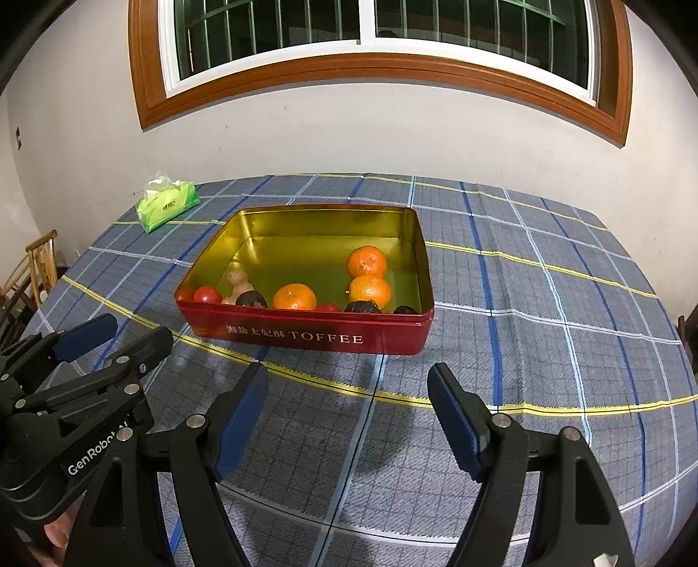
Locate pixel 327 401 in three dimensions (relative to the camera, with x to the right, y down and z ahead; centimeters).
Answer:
(-1.6, 8.1, 19.8)

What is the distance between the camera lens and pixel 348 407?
0.193 meters

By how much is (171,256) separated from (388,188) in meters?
0.400

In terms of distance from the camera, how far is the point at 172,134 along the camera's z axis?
61.8 centimetres

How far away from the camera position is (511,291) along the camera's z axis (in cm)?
27.2

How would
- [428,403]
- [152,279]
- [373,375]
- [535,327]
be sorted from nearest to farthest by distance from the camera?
[428,403] → [373,375] → [535,327] → [152,279]

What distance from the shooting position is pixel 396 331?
0.203 metres

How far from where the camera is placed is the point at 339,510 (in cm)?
13.7

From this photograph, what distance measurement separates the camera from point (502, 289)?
275 mm

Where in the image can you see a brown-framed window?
(375, 48)

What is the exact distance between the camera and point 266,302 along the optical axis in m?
0.275

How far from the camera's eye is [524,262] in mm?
310

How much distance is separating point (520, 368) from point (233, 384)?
0.256 m

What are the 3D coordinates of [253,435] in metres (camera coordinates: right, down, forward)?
(-0.072, 0.106, 0.176)

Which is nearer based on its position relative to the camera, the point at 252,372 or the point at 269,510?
the point at 252,372

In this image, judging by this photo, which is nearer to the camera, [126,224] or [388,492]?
[388,492]

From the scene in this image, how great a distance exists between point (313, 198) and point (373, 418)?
1.276ft

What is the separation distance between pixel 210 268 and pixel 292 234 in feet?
0.398
